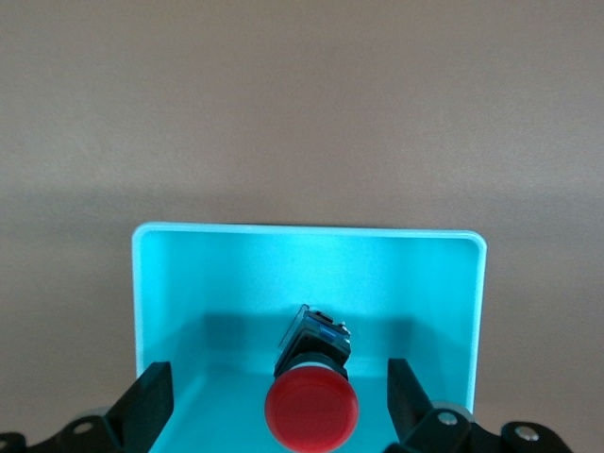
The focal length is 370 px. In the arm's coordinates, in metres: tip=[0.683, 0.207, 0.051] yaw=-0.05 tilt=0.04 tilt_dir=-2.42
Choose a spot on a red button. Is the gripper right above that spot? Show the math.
Red button: pixel (312, 413)
Spot straight below the gripper: (281, 368)
Offset right in the image ≈ 0.014 m
Offset up in the image ≈ -0.010 m
Image right, in the arm's axes = (cos(yaw), sin(yaw)) = (cos(-0.05), sin(-0.05)) = (0.999, -0.050)
Image up, in the arm's axes = (-sin(yaw), cos(yaw)) = (0.050, 0.999)
Move = offset right × image right + offset up × image up = 0.014 × (0.999, -0.050) + (-0.010) × (0.050, 0.999) = (0.013, -0.011) m
Target = tip + move = (0.683, 0.207) + (0.013, -0.011) = (0.696, 0.196) m
Distance to move = √(0.013² + (-0.011)²) = 0.017 m
Lined up (within 0.02 m)? 0.017 < 0.02, so yes
